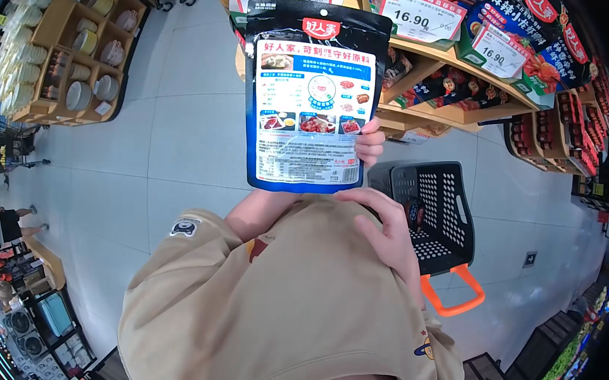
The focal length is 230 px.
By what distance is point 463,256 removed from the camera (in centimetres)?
80.5

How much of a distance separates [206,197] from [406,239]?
1482mm

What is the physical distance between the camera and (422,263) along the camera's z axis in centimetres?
86.4

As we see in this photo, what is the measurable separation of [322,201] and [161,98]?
5.471 feet

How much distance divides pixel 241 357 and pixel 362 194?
0.700 ft

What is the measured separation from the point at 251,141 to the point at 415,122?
3.061 feet

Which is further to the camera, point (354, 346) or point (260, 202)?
point (260, 202)

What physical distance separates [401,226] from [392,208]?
2.4 centimetres

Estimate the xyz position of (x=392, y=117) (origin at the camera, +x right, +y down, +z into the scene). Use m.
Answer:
(0.425, -0.344, 0.983)

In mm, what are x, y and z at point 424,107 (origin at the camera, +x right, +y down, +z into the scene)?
(428, -288, 679)

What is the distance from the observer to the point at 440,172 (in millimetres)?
1037

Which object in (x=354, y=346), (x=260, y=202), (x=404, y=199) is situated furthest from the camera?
(x=404, y=199)

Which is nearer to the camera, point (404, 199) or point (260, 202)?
point (260, 202)

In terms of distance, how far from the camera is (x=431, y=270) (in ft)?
2.58

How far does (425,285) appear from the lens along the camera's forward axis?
0.68m

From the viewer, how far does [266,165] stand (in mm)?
289

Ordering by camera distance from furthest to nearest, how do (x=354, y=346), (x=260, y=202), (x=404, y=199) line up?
(x=404, y=199), (x=260, y=202), (x=354, y=346)

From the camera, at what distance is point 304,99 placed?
25.8 cm

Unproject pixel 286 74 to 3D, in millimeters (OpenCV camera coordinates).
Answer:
(-19, -139, 247)

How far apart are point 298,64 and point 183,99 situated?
1.54m

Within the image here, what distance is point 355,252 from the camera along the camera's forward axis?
29.9 centimetres

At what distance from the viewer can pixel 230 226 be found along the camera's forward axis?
346 mm
